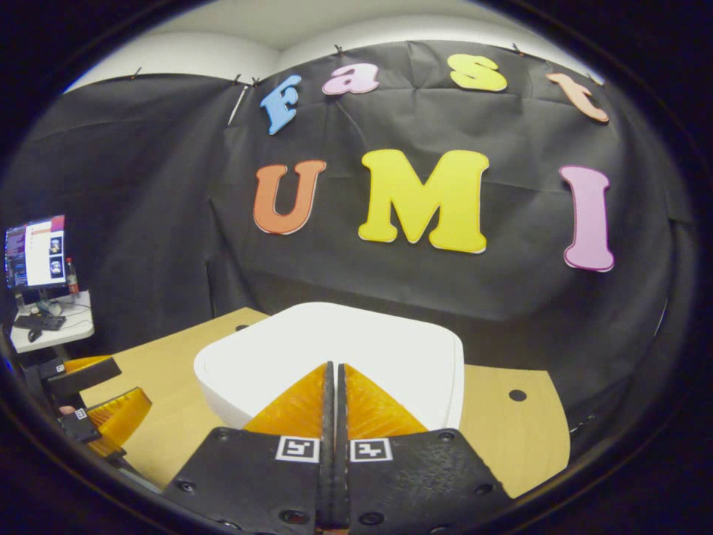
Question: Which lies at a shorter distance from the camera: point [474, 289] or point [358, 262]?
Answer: point [474, 289]

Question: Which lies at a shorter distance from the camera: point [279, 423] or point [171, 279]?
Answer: point [279, 423]

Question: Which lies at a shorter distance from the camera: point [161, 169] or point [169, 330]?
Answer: point [161, 169]

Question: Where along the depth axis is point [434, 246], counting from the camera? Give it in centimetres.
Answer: 59.3

